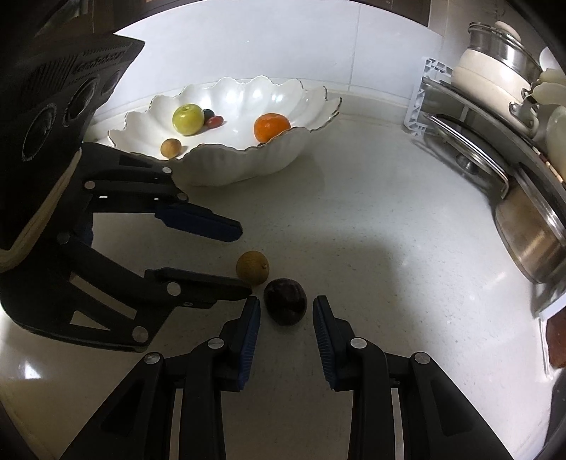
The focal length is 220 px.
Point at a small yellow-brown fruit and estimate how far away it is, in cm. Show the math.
Position in the image: (252, 265)
Edges: (238, 259), (268, 275)
Apparent span = √((268 − 238)² + (275 − 259)²) = 34 px
True span ≈ 2.2 cm
Depth = focal length × true span / apparent span = 220 × 2.2 / 34 = 14.2 cm
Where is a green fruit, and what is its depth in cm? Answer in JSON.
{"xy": [189, 115], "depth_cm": 24.1}
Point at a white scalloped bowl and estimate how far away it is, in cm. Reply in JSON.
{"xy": [223, 155], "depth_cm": 13.7}
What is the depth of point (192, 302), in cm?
9.6
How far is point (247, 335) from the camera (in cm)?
8.7
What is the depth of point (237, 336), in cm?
8.4
